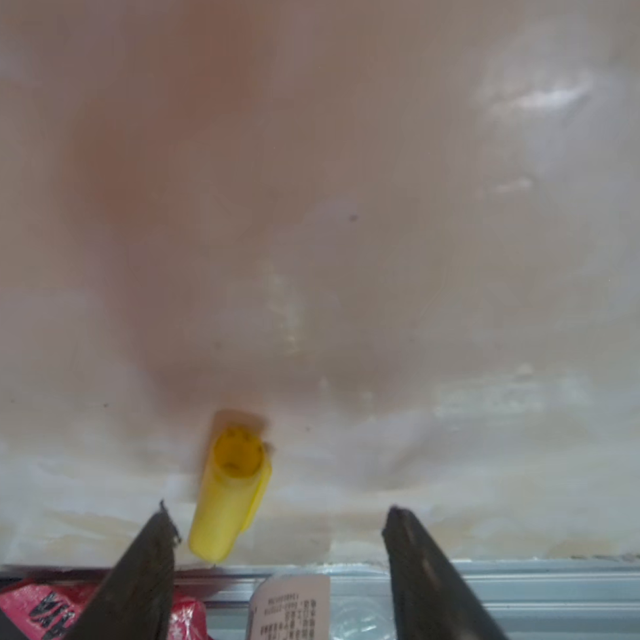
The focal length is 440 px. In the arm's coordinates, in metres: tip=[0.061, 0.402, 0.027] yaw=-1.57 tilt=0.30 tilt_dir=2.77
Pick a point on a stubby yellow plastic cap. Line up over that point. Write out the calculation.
Stubby yellow plastic cap: at (229, 501)
Going straight down, the gripper lands at: (280, 477)
Offset right in the image ≈ -0.010 m
Offset up in the image ≈ 0.007 m (as if seen from straight overhead; perspective puts the point's pixel below the landing spot)
Image right, in the arm's axes = (cos(yaw), sin(yaw)) = (cos(-1.57), sin(-1.57)) = (0.001, -1.000)
Image up, in the arm's axes = (-sin(yaw), cos(yaw)) = (1.000, 0.001)
Move = offset right · image right + offset up · image up = -0.010 · (0.001, -1.000) + 0.007 · (1.000, 0.001) = (0.007, 0.010) m
Target = tip + move = (0.061, 0.402) + (0.007, 0.010) = (0.068, 0.412) m
Length of the move = √(0.007² + 0.010²) = 0.012 m
Lined up before moving (within 0.02 m)? 0.012 < 0.02, so yes
